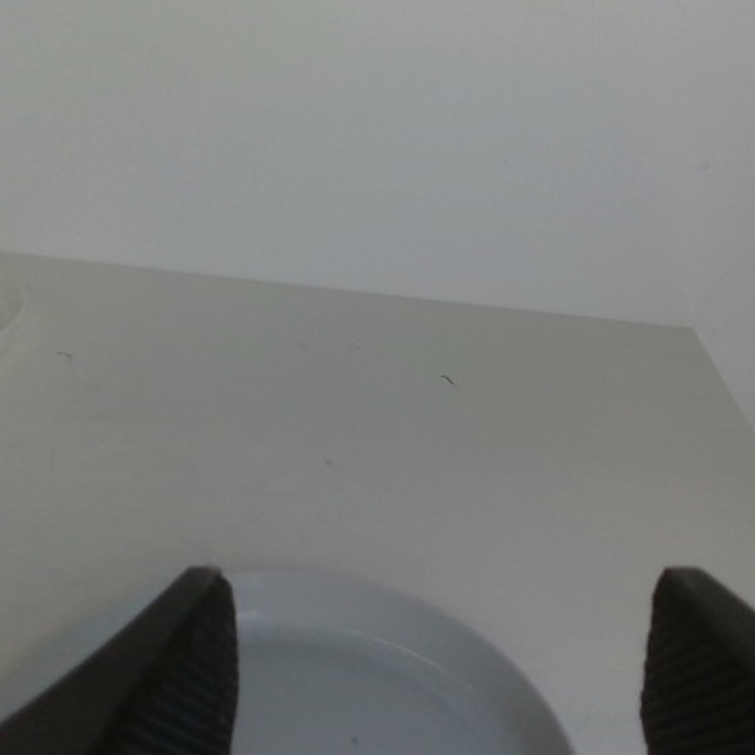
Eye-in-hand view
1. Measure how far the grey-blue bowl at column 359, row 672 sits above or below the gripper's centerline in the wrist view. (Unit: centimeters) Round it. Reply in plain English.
That's 14 centimeters down, gripper frame.
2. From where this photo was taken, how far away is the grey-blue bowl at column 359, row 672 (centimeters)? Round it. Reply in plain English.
Somewhere near 33 centimeters.
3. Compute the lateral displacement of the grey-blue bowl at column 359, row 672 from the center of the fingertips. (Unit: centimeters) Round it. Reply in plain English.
2 centimeters to the left or so.
